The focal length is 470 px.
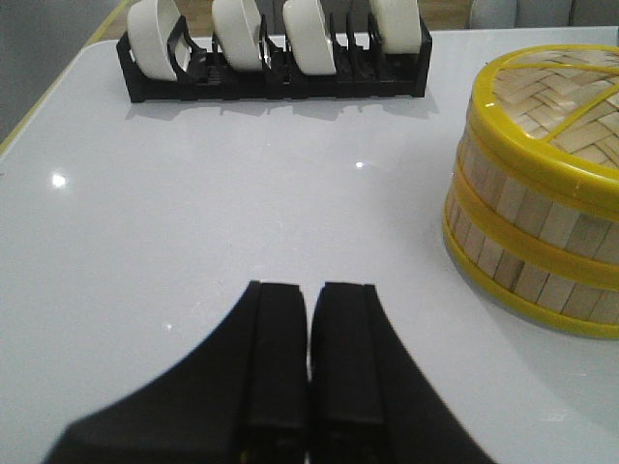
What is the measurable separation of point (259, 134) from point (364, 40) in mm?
304

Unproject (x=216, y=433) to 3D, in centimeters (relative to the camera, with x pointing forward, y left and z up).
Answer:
(6.6, 1.3, -3.1)

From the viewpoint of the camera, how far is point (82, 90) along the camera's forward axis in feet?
2.251

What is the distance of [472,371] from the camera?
348mm

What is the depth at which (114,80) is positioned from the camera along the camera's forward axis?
2.322ft

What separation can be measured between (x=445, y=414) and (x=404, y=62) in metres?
0.637

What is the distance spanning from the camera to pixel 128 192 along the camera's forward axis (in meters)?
0.512

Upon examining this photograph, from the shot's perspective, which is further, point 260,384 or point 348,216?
point 348,216

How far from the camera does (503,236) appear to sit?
0.359m

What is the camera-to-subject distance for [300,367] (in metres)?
0.087

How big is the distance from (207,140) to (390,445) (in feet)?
1.797

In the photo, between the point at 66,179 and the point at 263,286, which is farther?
the point at 66,179

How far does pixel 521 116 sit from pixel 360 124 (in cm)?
28.8

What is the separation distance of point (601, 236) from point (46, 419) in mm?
389

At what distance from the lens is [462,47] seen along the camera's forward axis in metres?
0.777

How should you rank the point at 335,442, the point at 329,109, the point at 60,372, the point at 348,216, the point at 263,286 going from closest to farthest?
the point at 335,442, the point at 263,286, the point at 60,372, the point at 348,216, the point at 329,109

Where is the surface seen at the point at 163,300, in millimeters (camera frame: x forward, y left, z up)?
(401, 123, -75)

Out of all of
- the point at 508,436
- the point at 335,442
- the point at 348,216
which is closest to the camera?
the point at 335,442

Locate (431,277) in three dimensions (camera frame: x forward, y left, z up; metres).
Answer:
(0.415, -0.106, -0.059)

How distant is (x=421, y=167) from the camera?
538mm

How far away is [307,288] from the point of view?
1.339 feet

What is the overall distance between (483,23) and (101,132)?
27.12 inches

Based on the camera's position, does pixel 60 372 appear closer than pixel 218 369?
No
